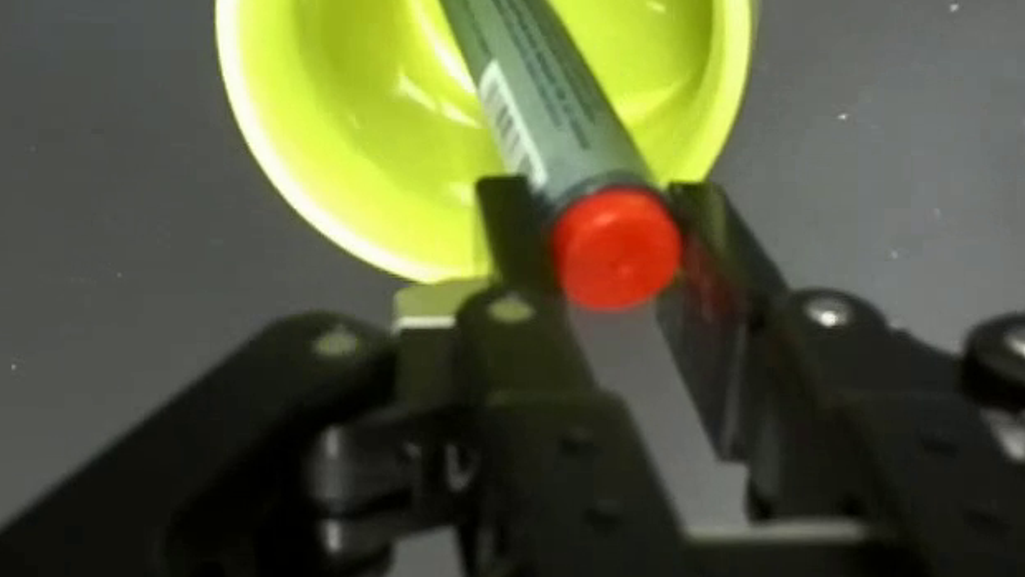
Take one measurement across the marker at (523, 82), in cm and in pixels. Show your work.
Actual size ≈ 1.6 cm
Edges: (481, 101), (582, 56)
Size in the image = √((582 − 481)² + (101 − 56)²) = 111 px
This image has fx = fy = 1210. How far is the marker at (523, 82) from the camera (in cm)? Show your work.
Depth = focal length × actual size / size in the image = 1210 × 1.6 / 111 = 17.4 cm
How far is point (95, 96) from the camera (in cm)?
33.3
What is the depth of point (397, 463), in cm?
12.1
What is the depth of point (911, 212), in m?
0.270
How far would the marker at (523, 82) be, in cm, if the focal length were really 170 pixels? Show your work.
Depth = focal length × actual size / size in the image = 170 × 1.6 / 111 = 2.5 cm
